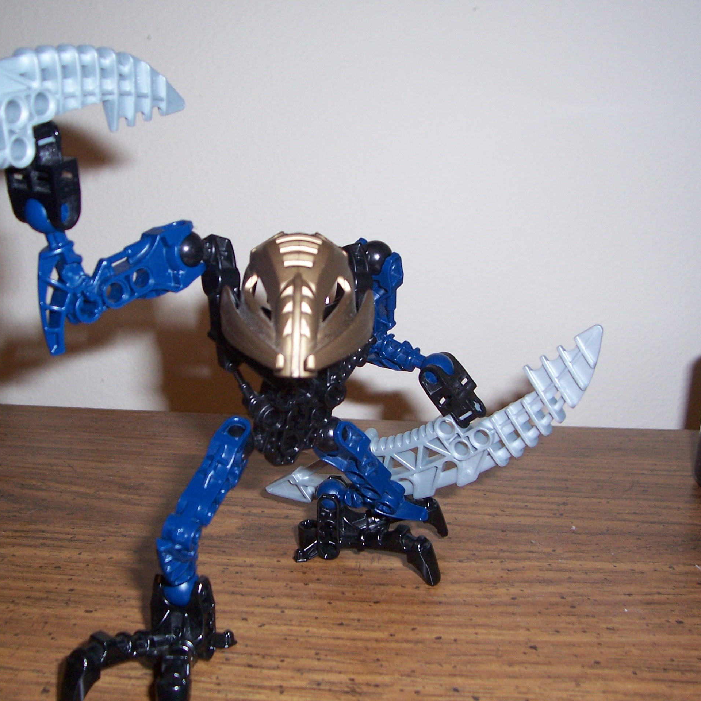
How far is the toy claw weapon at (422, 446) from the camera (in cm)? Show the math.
Endpoints: (267, 491), (602, 336)
Actual span ≈ 11.9 cm
Span in the image = √((602 - 267)² + (491 - 336)²) = 369 px
Focal length ≈ 920 px
Distance = focal length · actual span / span in the image = 920 · 11.9 / 369 = 29.7 cm
